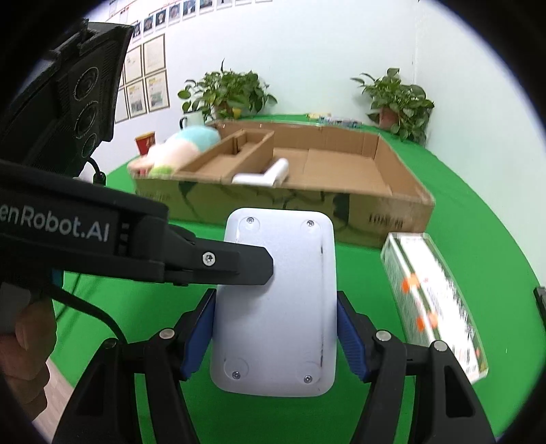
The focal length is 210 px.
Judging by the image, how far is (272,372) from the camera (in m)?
0.097

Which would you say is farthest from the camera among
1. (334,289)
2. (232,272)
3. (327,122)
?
(327,122)

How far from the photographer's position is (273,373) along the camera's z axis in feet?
0.318

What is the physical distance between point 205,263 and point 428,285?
18.4 cm

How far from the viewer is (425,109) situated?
0.647m

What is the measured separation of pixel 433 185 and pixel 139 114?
1862 mm

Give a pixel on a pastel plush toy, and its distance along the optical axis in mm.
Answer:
(181, 147), 283 mm

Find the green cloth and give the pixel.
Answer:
(478, 205)

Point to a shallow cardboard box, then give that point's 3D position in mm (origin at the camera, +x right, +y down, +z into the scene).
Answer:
[392, 212], at (127, -27, 200)

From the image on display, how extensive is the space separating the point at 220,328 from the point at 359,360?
73 millimetres

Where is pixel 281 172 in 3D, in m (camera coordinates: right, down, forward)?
(0.011, -0.100, 0.319)

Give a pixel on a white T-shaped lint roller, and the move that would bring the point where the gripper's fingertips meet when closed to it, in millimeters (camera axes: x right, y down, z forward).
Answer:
[277,172], offset (4, -135, 182)

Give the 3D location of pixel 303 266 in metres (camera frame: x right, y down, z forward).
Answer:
(0.017, 0.017, 0.119)

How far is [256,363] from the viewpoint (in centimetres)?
9.9

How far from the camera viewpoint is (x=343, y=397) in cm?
11.8

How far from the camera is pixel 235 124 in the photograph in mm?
486

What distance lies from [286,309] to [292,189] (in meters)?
0.132

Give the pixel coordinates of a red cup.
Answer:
(146, 142)

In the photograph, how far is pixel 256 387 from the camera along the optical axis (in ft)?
0.309

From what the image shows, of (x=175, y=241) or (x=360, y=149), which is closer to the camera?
(x=175, y=241)

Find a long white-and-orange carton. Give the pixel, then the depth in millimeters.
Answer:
(433, 301), 136 millimeters

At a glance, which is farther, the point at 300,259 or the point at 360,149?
the point at 360,149

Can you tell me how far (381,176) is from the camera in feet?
1.273
